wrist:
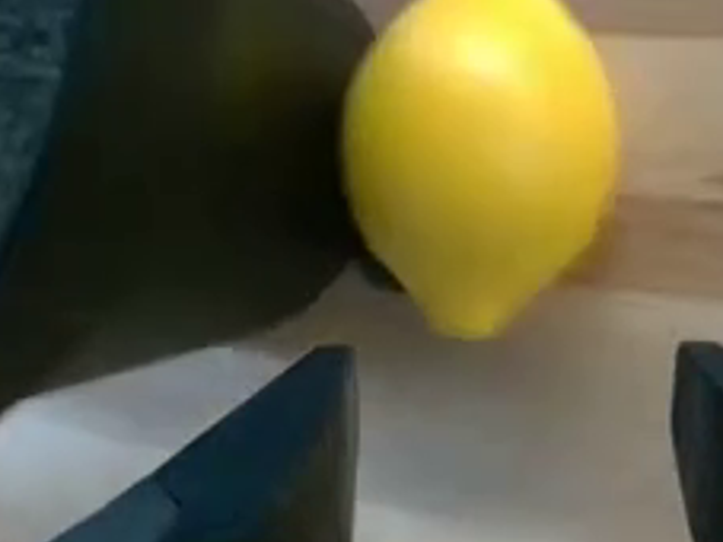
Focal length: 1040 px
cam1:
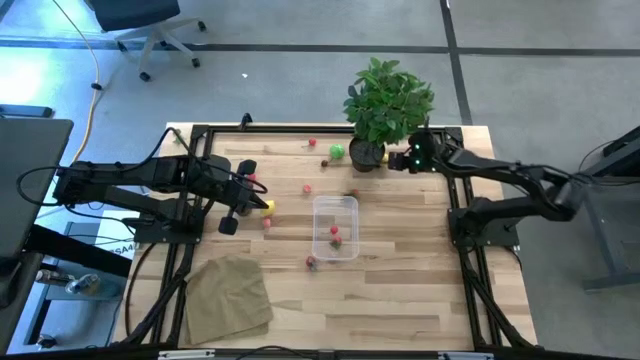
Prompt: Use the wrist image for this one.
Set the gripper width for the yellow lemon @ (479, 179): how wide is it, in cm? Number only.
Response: 4.8

